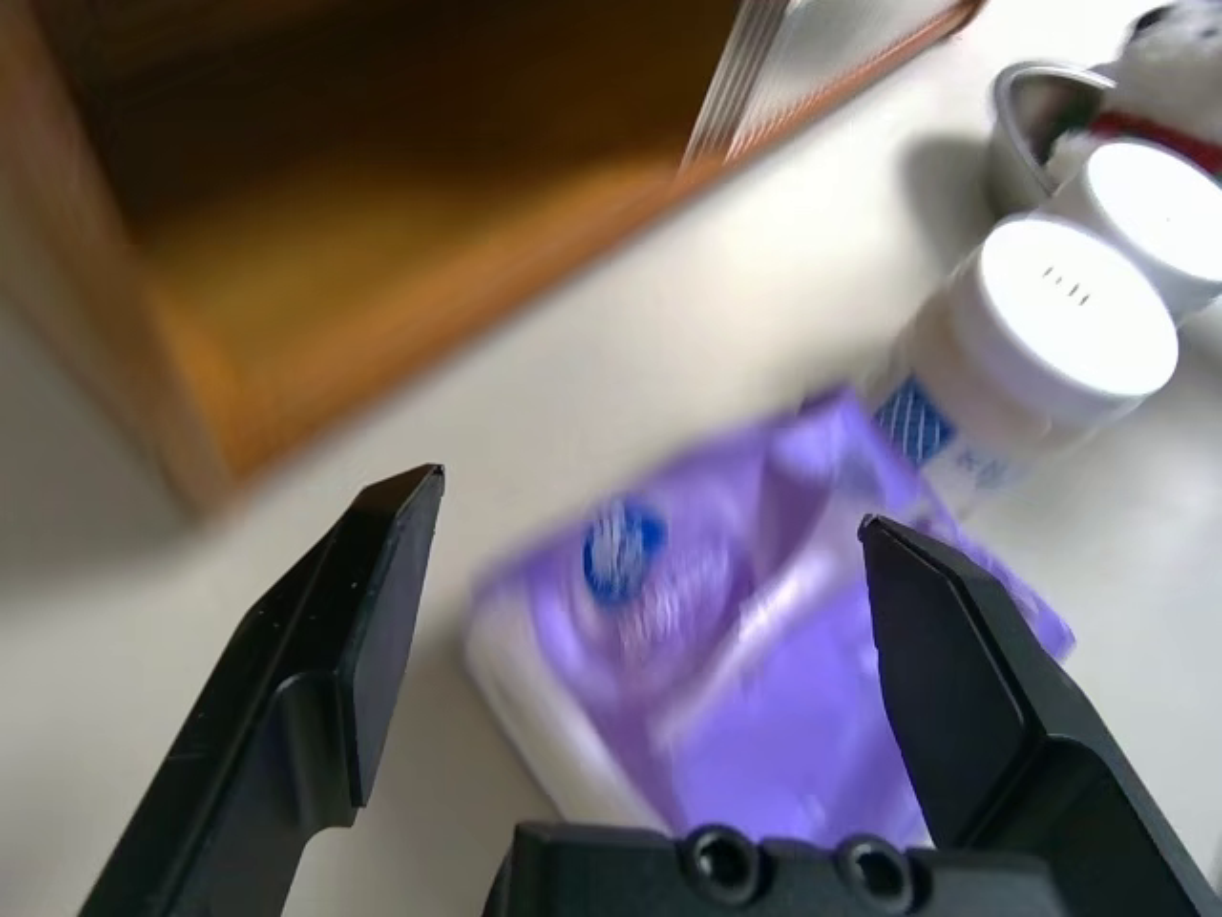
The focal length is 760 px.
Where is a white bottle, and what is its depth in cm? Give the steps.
Position in the image: (1045, 339)
Edge pixels: (949, 281), (1085, 434)
Size in pixels = sqrt((1085 - 949)^2 + (434 - 281)^2) = 205 px
Actual size: about 5.1 cm
Depth = focal length * actual size / size in pixels = 760 * 5.1 / 205 = 18.9 cm
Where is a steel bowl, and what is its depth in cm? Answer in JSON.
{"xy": [1041, 96], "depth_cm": 34.3}
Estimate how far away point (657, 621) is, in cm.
16.0
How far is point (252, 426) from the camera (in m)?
0.190
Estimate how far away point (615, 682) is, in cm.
15.4
